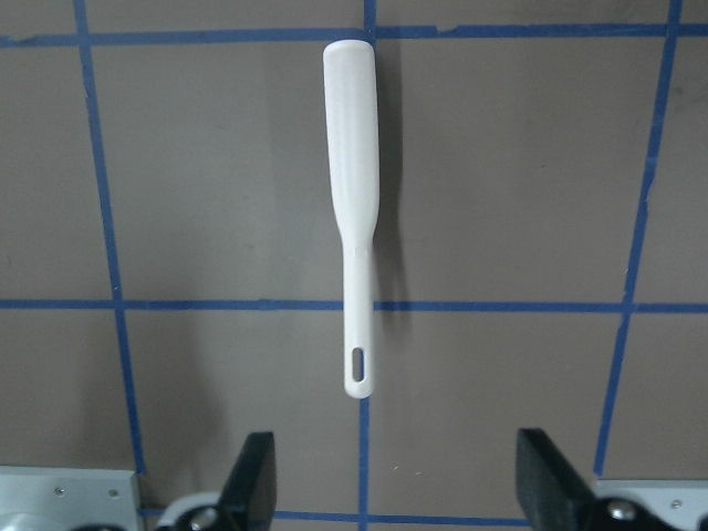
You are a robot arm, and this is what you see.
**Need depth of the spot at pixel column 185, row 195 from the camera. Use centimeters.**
46.2 centimeters.

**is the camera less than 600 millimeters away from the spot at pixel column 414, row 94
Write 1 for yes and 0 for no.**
1

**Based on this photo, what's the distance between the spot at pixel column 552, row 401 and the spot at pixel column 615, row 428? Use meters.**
approx 0.074 meters

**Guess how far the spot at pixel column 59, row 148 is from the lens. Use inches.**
Looks like 17.9 inches.

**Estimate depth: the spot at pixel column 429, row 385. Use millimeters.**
The spot at pixel column 429, row 385 sits about 508 millimeters away.

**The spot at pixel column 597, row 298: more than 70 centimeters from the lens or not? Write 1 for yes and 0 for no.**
0

